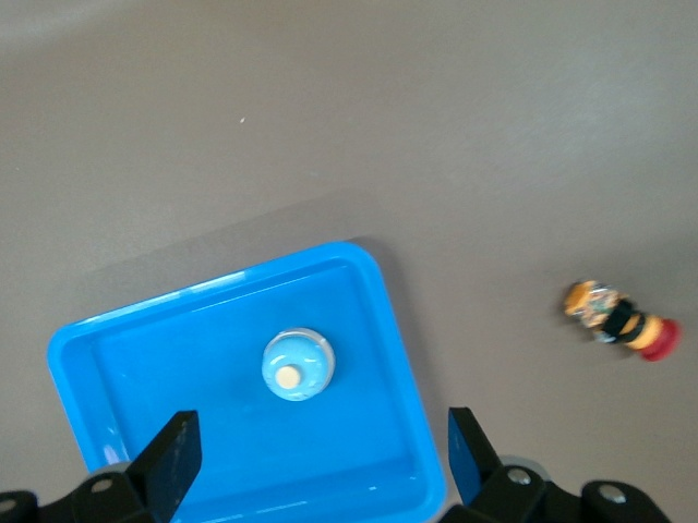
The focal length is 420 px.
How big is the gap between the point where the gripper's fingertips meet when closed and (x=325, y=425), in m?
0.254

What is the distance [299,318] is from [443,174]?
0.182 meters

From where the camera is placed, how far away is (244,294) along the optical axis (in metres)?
0.393

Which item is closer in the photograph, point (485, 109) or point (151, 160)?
point (485, 109)

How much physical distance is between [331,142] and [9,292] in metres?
0.364

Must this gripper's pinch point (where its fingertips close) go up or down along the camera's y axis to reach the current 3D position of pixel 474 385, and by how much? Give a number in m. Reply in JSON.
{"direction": "down", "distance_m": 0.051}

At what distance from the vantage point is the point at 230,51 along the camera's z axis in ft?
1.216

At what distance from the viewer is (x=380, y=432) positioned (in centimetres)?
39.4

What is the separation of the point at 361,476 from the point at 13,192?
1.444 ft

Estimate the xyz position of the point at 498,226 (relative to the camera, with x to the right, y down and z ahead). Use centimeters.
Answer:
(12.6, -3.2, 36.1)

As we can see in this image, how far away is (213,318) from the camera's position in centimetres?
40.1

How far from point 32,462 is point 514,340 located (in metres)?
0.516

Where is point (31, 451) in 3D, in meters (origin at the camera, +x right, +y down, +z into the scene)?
(-0.345, 0.203, 0.450)

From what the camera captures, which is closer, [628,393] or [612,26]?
[612,26]

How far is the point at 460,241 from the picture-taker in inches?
14.43

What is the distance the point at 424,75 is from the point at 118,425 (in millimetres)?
446

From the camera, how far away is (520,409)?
0.378m

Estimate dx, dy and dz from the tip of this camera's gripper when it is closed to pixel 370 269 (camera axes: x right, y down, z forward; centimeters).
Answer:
(2.6, -5.4, 18.4)

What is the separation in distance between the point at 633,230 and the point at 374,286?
8.66 inches

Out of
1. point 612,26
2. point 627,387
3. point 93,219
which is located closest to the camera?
point 612,26

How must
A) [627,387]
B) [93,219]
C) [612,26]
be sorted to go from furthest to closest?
1. [93,219]
2. [627,387]
3. [612,26]

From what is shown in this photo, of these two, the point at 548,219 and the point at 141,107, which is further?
the point at 141,107

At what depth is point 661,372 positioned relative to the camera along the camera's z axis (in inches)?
14.11

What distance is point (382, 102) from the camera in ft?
1.184

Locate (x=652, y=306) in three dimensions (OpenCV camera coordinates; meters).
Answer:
(0.254, 0.037, 0.353)

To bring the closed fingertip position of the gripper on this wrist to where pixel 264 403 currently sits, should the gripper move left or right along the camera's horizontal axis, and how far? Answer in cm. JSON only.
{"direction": "left", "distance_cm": 7.3}

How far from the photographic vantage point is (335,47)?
35.9 centimetres
